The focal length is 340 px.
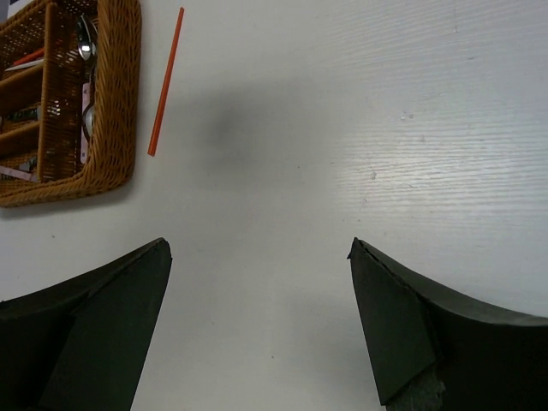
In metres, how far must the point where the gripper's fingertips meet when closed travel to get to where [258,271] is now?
0.184

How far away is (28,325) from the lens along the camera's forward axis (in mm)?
63

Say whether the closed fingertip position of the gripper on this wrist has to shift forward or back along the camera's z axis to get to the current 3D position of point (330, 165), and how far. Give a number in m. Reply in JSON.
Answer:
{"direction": "forward", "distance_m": 0.152}

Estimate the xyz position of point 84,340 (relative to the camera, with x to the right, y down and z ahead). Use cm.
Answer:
(-4.7, 3.2, 8.2)

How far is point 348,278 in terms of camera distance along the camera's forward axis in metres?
0.284

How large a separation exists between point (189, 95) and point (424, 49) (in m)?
0.257

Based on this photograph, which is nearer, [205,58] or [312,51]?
[312,51]

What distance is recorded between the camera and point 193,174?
0.383 m

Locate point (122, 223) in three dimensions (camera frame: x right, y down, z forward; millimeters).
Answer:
(-200, 16, 438)

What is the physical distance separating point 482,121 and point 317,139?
0.131 meters

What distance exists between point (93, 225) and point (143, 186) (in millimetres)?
111

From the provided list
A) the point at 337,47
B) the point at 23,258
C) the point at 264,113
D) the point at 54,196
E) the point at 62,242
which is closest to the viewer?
the point at 337,47

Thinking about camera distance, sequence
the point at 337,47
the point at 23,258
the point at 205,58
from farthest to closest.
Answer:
the point at 23,258
the point at 205,58
the point at 337,47

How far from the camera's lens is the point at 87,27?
18.52 inches

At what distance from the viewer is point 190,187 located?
0.383m

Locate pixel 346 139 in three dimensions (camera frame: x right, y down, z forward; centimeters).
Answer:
(6.4, -6.2, 29.6)

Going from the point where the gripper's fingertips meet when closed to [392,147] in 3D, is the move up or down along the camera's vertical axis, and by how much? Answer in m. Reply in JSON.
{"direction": "up", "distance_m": 0.069}

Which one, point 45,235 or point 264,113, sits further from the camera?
point 45,235

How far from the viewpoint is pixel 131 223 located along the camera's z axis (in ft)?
1.404

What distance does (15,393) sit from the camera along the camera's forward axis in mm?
64

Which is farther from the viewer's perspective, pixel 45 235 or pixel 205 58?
pixel 45 235

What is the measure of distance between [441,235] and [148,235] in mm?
322

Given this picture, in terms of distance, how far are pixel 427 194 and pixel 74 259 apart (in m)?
0.474

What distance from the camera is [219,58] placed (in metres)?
0.380

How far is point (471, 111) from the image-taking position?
0.250 m

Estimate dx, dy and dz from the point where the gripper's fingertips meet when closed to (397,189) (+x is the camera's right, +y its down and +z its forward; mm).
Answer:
(106, -34, 121)

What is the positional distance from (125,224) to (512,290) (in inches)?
16.28
